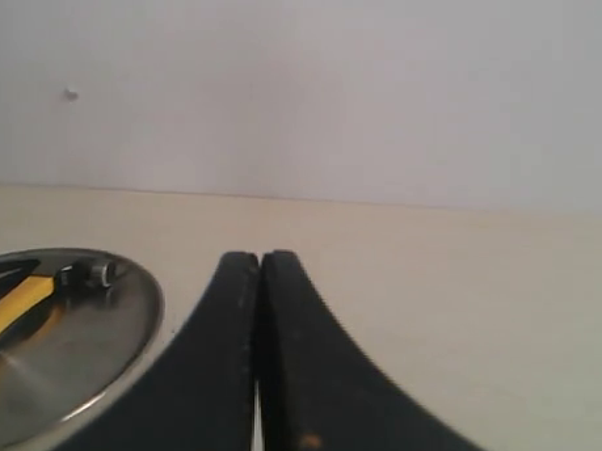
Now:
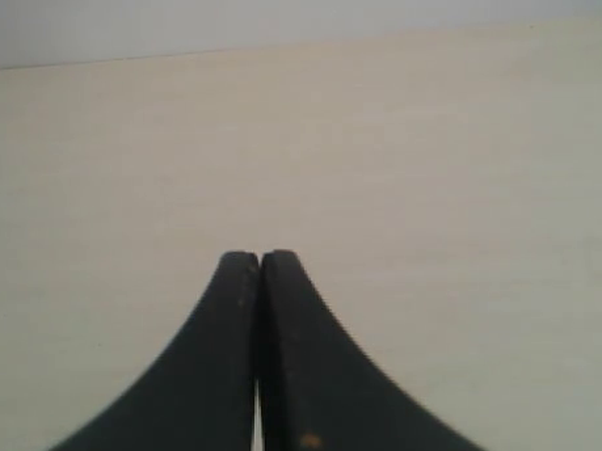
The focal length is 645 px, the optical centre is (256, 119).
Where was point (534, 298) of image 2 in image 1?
out of view
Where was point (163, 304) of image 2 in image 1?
out of view
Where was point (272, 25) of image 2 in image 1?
[522, 189]
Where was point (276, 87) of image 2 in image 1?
[524, 257]
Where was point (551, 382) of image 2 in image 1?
out of view
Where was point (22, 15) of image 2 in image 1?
[278, 148]
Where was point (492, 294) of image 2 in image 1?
out of view
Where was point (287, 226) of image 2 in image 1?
[538, 424]
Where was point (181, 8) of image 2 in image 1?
[427, 160]
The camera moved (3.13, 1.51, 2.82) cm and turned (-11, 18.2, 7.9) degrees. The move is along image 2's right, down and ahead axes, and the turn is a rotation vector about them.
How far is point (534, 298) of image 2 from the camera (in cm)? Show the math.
In image 1: out of view, so can't triangulate
Estimated depth ≈ 35.9 cm
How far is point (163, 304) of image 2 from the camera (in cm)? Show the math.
In image 1: out of view, so can't triangulate
Estimated depth ≈ 37.6 cm
